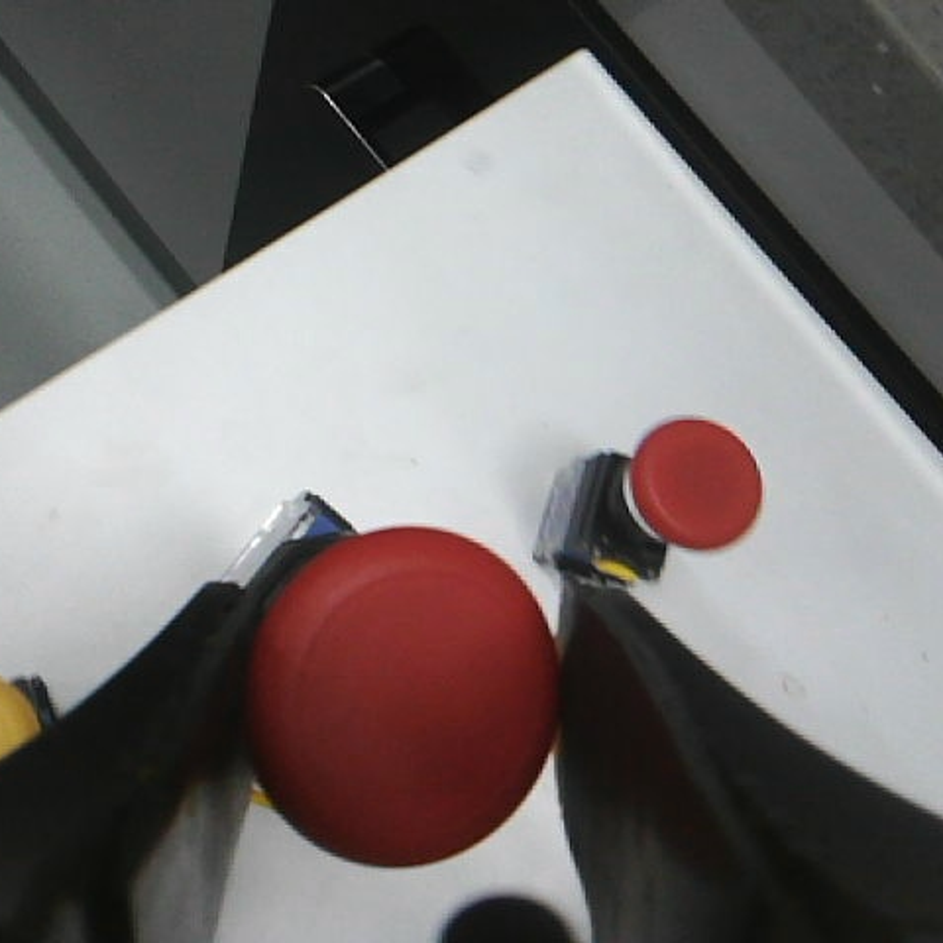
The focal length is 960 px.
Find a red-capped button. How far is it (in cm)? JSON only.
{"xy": [403, 668], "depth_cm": 11.0}
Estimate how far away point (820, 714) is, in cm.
32.7
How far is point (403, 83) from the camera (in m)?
0.505
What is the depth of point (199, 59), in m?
0.676
